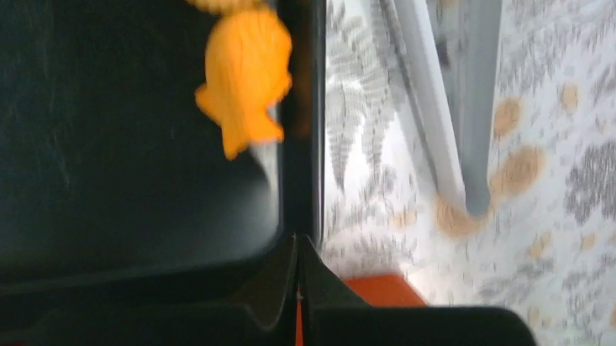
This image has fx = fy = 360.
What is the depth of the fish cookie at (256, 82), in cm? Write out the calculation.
Actual size ≈ 3.6 cm
Opposite edges: (205, 74), (289, 88)
Size in the image = √((289 - 205)² + (88 - 74)²) = 85 px
Depth = focal length · actual size / size in the image = 360 · 3.6 / 85 = 15.2 cm
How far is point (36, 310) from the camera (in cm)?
16.6
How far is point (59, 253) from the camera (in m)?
0.17
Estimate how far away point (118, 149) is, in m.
0.16
